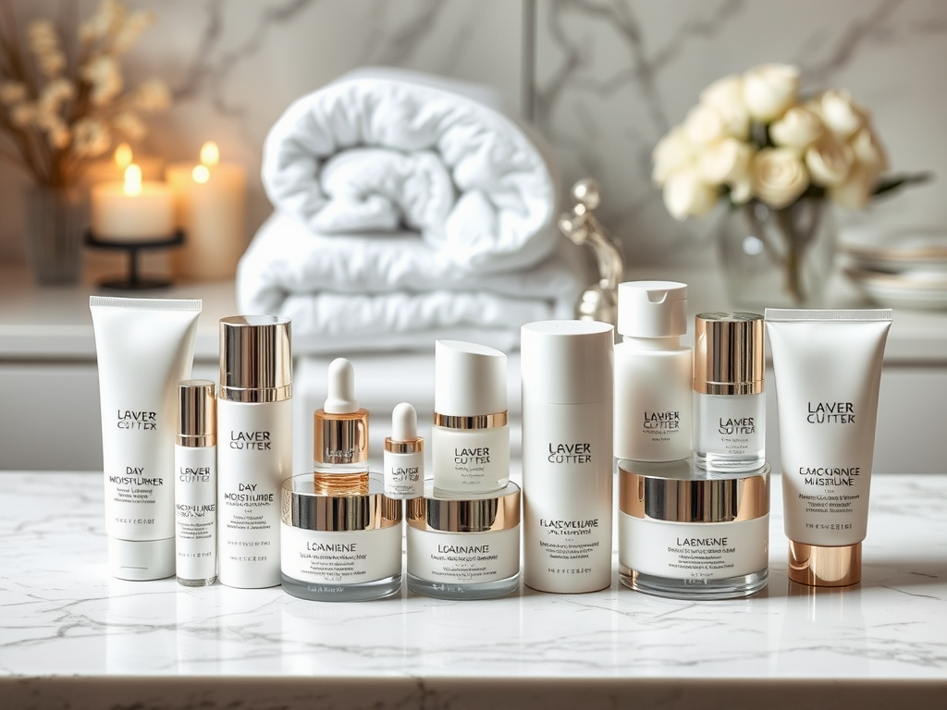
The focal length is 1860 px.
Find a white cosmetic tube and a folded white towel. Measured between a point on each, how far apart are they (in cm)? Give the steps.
White cosmetic tube: at (141, 425), depth ~ 103.6 cm
Folded white towel: at (393, 289), depth ~ 158.0 cm
Offset in the image plane ~ 15.1 cm
Depth offset = 158.0 - 103.6 = 54.4 cm
Distance = sqrt(offset in the image plane**2 + depth offset**2) = sqrt(15.1**2 + 54.4**2) = 56.5 cm
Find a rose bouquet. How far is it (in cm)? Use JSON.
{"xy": [774, 161], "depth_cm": 163.6}
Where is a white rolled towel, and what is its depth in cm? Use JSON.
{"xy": [412, 168], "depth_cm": 157.2}
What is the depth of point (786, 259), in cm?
170.3
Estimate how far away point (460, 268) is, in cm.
155.9
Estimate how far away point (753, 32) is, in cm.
189.3
